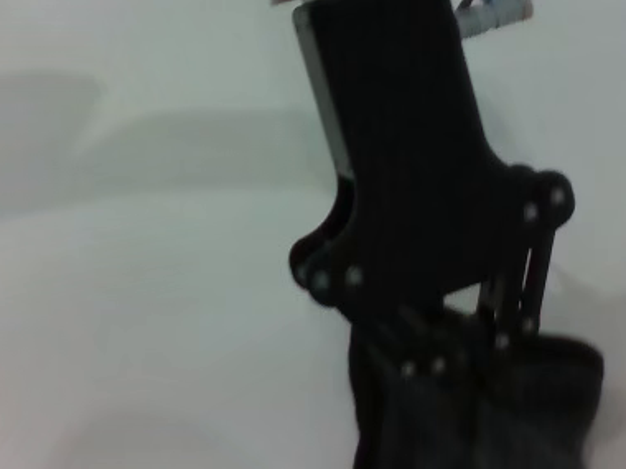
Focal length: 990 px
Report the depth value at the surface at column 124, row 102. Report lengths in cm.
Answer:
52 cm
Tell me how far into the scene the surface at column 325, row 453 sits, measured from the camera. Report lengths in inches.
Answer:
14 in
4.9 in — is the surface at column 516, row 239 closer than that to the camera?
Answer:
Nope
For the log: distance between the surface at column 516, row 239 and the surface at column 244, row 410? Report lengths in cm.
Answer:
13 cm
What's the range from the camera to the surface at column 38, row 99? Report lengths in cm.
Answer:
53 cm
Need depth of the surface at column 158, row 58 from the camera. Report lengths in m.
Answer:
0.55 m
